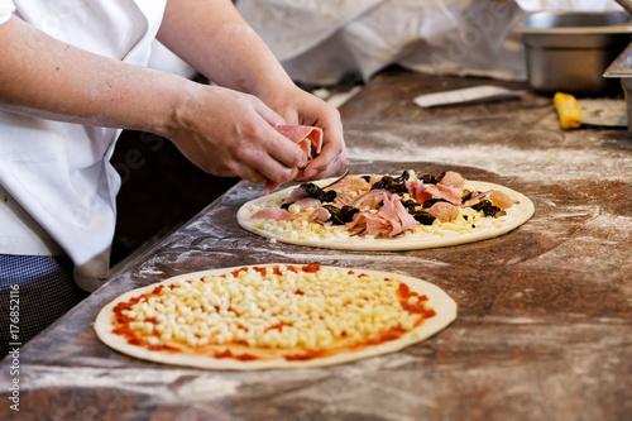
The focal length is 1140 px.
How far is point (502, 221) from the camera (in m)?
1.206
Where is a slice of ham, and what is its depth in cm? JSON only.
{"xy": [384, 218], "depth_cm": 119.5}
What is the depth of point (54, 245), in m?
1.222
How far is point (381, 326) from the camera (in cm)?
98.2
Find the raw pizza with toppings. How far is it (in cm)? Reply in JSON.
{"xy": [274, 317], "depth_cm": 100.5}
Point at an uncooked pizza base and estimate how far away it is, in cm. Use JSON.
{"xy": [235, 364], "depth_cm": 94.1}
